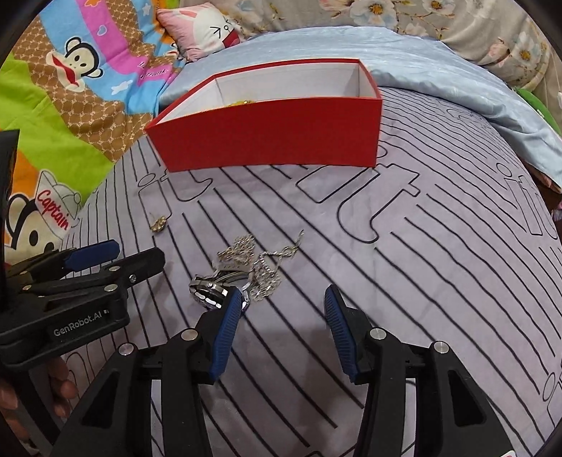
the surface at 428,104/the surface at 173,356 closer to camera:
surface at 173,356
range to the surface at 408,346 (cm):
6.8
the surface at 444,161 distance from viewpoint (cm):
17.5
